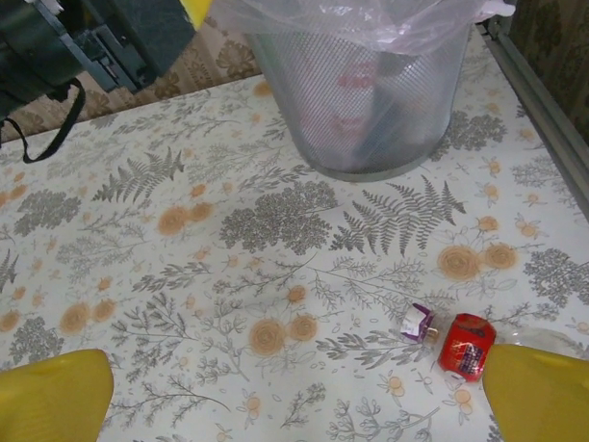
distance camera the red-labelled bottle at (x=469, y=346)
In mm, please. Tell me briefly. 299 millimetres from the camera.
How much distance separates the camera from the point at (x=23, y=213) in mm? Tell me briefly. Close to 607 millimetres.
Which of the point at (x=123, y=403) and the point at (x=168, y=54) is at the greater distance from the camera? Answer in a sentence. I'd go with the point at (x=123, y=403).
Estimate depth: the point at (x=62, y=169). In mm, please. Answer in a sentence. Its depth is about 643 millimetres.
Straight-line distance, the red-labelled bottle at (x=469, y=346) to the point at (x=23, y=213) in mm? Tell me briefly. About 669 millimetres apart.
How far back from the lens is the point at (x=501, y=127) in mm? Tell me briefly. Depth: 465 millimetres.
What's the 3D distance the point at (x=123, y=403) to the point at (x=501, y=127) in mm? Tell me briefly. 546 millimetres
Depth to the point at (x=61, y=41), please. In mm, please. Tell me briefly. Roughly 231 millimetres.
